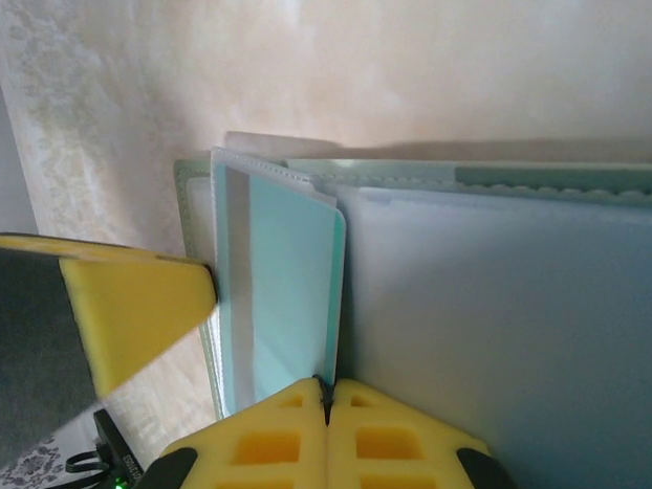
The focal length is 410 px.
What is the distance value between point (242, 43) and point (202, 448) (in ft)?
0.285

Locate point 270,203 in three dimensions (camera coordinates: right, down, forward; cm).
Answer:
(-1.3, -0.9, 9.4)

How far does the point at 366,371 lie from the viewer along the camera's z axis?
0.281 ft

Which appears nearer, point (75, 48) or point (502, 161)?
point (502, 161)

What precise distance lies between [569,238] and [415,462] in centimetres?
3.9

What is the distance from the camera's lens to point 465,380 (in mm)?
70

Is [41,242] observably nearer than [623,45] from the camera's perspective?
No

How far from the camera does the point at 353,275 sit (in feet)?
0.268

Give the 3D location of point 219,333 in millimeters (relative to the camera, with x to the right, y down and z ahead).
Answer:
(-35, 29, 134)

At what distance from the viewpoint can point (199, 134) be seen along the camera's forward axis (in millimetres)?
124

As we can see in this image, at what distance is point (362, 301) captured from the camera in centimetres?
8.2

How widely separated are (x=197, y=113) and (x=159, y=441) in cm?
22.8

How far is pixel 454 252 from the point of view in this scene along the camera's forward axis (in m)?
0.067

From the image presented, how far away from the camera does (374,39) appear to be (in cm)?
7.1

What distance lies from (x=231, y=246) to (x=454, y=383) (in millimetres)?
69

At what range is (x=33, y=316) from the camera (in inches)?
3.66

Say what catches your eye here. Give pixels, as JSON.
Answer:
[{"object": "clear pocket", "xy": [221, 201]}]

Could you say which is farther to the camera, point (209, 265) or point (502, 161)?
point (209, 265)
